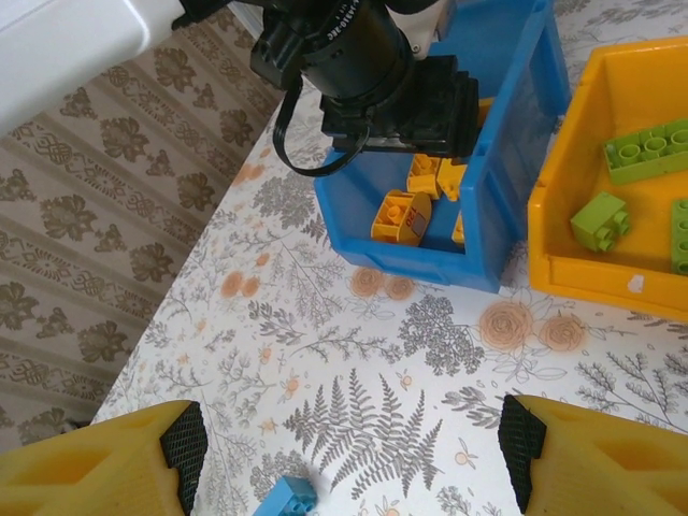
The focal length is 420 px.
### Which half of a non-mirrored copy of this photo contains the yellow bin at (631, 90), right or left?
Right

### Suppose a robot must pull the yellow bin at (631, 90), not push it, so it ends up further off-centre in the image. Which side of the yellow bin at (631, 90) should the gripper hold, left or right?
Right

